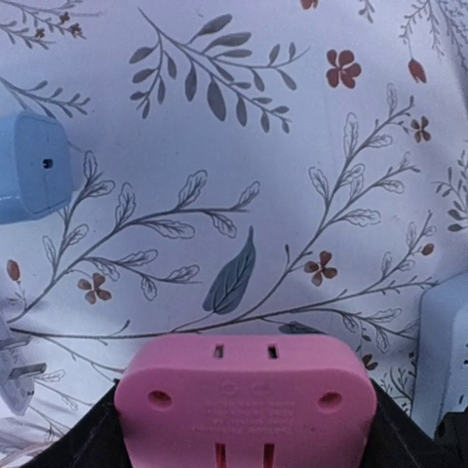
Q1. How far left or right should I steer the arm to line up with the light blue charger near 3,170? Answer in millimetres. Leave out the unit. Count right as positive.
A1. -53

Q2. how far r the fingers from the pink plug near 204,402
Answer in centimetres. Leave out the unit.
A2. 2.9

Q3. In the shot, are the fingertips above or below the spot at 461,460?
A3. above

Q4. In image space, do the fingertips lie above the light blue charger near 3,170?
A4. no

